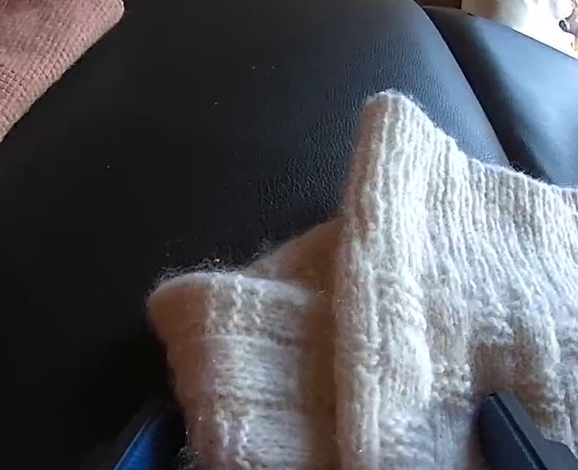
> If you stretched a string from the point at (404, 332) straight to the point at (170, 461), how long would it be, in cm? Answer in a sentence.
The distance from the point at (404, 332) to the point at (170, 461) is 6.7 centimetres.
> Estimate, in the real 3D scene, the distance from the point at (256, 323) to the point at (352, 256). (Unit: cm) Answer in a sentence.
The point at (256, 323) and the point at (352, 256) are 3.0 centimetres apart.
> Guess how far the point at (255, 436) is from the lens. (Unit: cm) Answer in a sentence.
The point at (255, 436) has a depth from the camera of 9.0 centimetres.
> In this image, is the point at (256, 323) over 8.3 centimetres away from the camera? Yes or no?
yes
